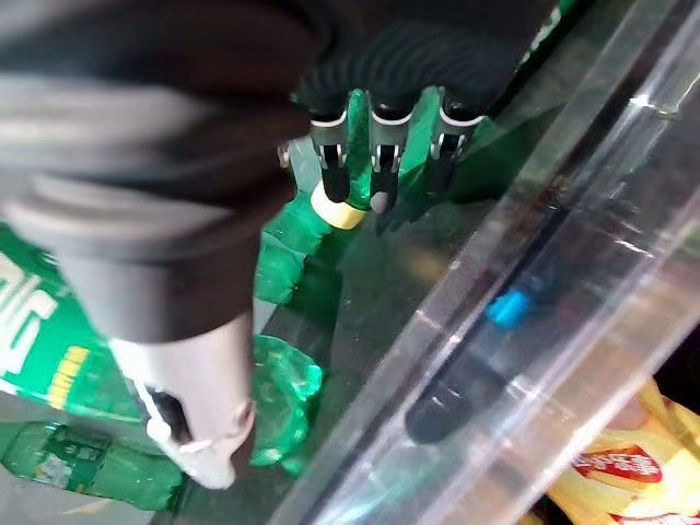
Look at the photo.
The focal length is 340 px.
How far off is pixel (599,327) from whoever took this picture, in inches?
About 2.7 in.
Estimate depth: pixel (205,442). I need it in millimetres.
About 79 mm from the camera.
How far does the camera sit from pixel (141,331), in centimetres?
Looks like 6.1 cm.
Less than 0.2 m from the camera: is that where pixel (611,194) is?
yes
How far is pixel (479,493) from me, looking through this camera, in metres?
Approximately 0.077 m.
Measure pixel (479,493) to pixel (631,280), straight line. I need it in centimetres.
Best guess: 5.5 cm.
